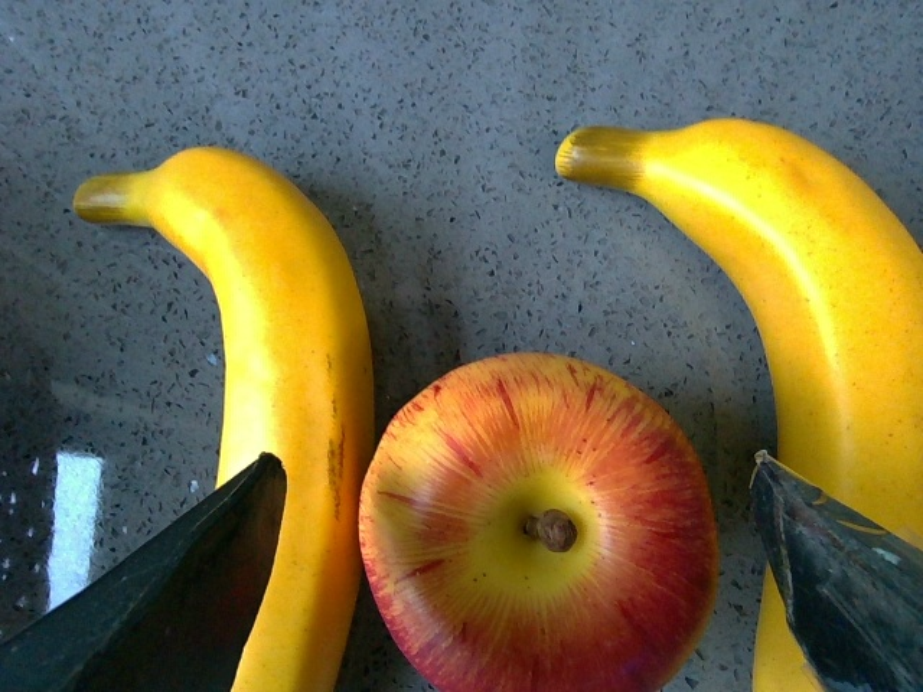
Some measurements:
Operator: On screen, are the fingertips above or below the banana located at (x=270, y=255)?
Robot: below
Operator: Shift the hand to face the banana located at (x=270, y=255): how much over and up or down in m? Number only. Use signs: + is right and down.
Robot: -0.057, -0.017
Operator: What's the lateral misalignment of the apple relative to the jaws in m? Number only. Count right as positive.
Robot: 0.006
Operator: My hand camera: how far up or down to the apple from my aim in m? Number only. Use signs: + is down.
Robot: 0.011
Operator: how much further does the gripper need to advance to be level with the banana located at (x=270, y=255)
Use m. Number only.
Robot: 0.063
